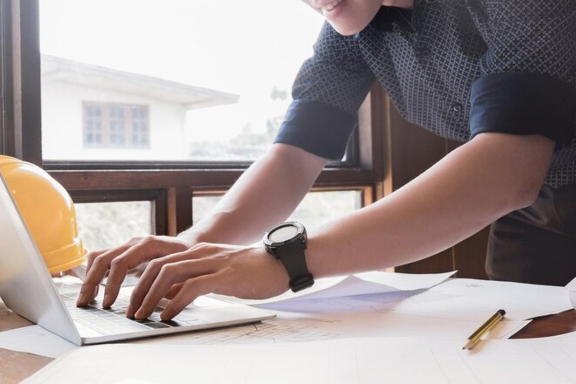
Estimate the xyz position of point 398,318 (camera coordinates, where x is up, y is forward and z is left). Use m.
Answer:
(-0.15, 0.75, -0.13)

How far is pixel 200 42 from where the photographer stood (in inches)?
74.2

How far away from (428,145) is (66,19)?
133 centimetres

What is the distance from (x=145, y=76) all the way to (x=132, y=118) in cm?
13

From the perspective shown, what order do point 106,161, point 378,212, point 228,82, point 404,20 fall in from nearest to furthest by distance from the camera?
point 378,212
point 404,20
point 106,161
point 228,82

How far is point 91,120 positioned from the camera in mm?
1627

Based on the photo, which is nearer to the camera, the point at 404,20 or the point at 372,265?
the point at 372,265

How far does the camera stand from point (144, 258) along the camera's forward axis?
82cm

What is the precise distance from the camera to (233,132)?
6.45 feet

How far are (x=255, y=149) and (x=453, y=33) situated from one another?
39.3 inches

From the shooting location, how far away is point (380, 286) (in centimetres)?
94

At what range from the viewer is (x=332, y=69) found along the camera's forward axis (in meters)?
1.34

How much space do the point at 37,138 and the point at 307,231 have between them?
872mm

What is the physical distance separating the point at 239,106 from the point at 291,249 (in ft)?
4.16

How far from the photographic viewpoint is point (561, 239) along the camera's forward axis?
4.25 feet

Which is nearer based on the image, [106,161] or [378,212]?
[378,212]

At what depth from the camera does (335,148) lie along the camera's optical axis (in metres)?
1.33

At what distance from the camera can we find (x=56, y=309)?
638 millimetres

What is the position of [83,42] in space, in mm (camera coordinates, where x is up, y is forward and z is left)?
(388, 1621, 531)

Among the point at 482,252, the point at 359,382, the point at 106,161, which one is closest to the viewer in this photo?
the point at 359,382

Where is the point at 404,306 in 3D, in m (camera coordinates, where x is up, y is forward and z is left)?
(-0.15, 0.83, -0.15)

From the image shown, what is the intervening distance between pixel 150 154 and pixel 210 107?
0.27m

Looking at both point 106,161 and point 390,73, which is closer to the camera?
point 390,73
